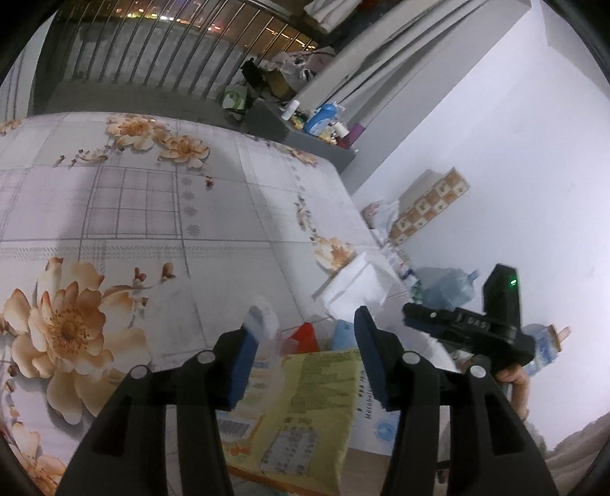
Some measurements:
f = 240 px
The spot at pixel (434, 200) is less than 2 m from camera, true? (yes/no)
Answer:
Yes.
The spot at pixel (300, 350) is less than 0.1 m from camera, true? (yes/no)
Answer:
No.
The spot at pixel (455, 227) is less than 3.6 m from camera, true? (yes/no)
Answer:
Yes.
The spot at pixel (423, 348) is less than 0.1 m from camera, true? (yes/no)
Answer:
No.
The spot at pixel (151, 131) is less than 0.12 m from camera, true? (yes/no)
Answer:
No.
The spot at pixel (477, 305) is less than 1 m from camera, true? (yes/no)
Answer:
No.
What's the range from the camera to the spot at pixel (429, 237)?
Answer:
1.59 m from the camera.
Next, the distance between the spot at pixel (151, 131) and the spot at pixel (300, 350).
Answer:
0.33 m or so.
